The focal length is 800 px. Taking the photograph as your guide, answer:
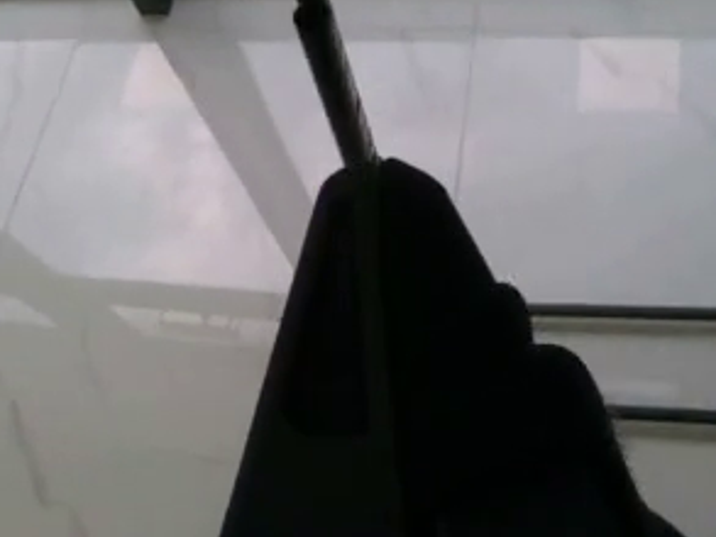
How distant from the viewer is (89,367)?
118.9 cm

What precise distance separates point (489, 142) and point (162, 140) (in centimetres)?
53.6

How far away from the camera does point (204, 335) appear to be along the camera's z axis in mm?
1183

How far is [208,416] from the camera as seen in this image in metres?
1.14

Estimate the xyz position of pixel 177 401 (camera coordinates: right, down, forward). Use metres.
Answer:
(-0.267, 0.193, 1.155)

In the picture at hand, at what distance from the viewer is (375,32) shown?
4.341ft

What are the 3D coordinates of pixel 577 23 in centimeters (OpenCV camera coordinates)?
(35.1, -39.6, 127.4)

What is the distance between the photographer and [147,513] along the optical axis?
43.50 inches

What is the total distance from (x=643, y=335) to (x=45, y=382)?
87.0 cm

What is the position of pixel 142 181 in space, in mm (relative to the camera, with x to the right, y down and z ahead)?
(-358, -143, 1282)

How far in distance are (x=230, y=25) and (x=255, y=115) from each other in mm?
196

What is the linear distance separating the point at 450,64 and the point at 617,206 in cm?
34.7

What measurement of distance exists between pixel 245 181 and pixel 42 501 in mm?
560

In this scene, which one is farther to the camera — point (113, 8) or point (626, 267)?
point (113, 8)

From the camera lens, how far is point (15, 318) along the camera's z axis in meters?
1.23

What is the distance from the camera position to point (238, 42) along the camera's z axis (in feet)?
4.43

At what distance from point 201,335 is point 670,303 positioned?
66.6 cm

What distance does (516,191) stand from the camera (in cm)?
119.7

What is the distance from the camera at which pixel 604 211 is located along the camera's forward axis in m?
1.17
